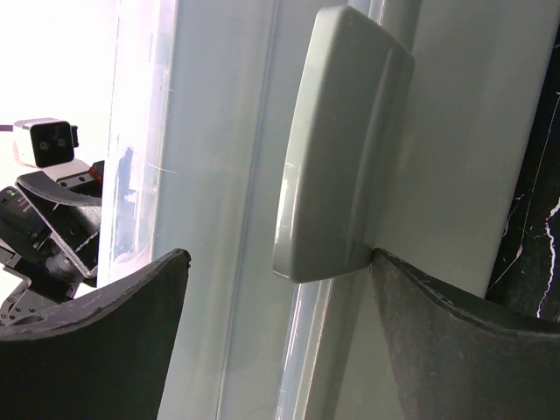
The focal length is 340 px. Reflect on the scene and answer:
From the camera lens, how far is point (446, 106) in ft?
0.482

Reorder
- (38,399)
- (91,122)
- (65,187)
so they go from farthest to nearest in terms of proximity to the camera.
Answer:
1. (91,122)
2. (65,187)
3. (38,399)

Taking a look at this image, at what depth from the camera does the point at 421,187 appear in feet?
0.497

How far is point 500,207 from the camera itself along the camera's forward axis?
0.165m

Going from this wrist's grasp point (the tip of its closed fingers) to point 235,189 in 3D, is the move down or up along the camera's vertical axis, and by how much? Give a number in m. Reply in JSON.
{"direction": "up", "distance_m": 0.030}

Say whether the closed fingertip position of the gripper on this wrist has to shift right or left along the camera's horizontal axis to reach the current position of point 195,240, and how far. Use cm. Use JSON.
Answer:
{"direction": "left", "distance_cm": 3.7}

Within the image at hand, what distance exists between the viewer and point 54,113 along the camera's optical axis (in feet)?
2.180

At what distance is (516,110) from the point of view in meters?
0.156

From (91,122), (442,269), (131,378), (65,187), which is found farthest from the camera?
(91,122)

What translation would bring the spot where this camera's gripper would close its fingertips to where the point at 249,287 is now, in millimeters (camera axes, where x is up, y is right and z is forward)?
(-15, -14, 13)

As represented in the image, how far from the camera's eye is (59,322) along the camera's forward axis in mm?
71

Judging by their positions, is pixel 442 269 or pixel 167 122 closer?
pixel 167 122

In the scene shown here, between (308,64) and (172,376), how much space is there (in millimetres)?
155

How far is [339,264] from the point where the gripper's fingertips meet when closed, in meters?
0.028

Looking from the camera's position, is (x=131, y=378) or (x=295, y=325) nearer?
(x=131, y=378)

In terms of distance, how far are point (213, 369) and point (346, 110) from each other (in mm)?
138

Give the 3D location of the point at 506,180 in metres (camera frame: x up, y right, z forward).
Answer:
(0.016, 0.107, 0.162)

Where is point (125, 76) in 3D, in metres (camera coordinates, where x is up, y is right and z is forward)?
(0.057, -0.065, 0.141)

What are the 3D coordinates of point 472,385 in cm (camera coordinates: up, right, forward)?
(-3.6, 3.9, 7.0)

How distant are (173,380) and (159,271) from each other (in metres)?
0.085

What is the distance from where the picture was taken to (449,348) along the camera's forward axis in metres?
0.080

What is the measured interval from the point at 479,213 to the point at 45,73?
0.773m

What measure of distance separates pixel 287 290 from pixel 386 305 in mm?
51

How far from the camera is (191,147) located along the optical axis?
144 millimetres

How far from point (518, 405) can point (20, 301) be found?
44.0 centimetres

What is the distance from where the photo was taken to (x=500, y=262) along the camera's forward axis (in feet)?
0.643

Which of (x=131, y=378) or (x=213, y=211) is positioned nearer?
(x=131, y=378)
